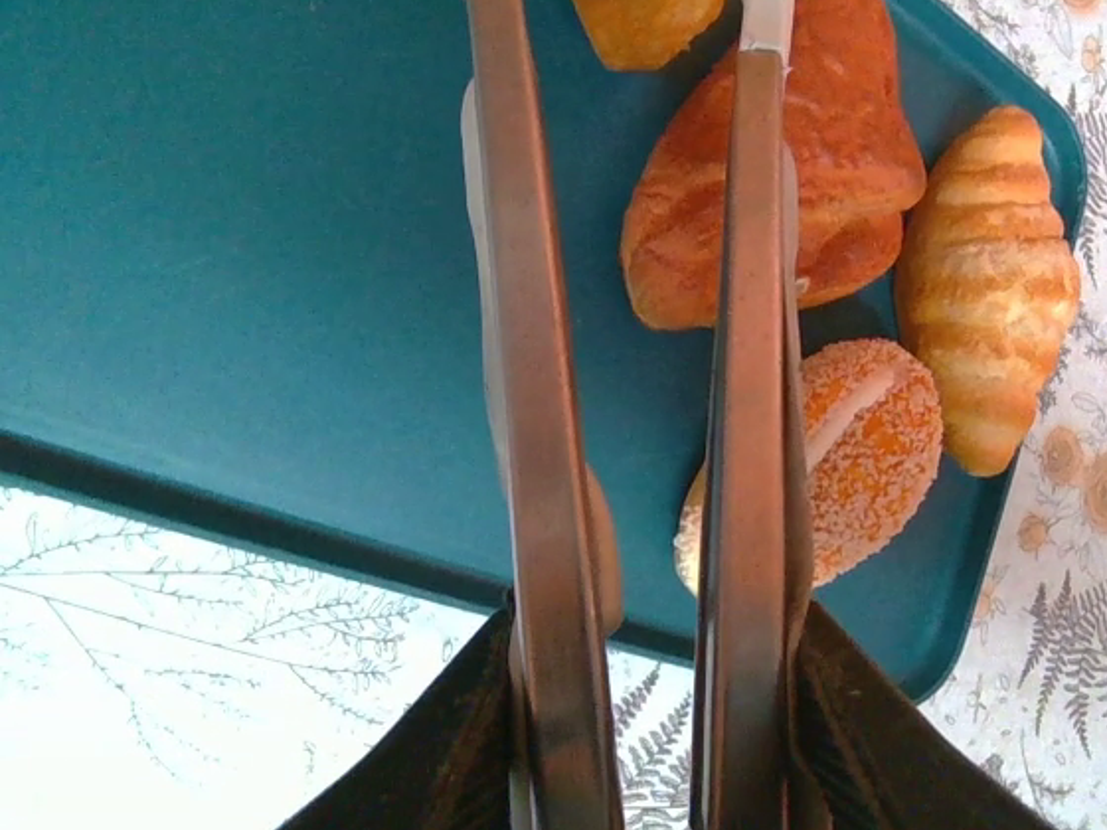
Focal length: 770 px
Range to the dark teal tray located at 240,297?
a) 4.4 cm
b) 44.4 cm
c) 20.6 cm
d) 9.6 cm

c

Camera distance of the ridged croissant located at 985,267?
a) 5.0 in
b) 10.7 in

b

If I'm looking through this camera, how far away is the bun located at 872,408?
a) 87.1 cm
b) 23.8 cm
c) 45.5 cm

b

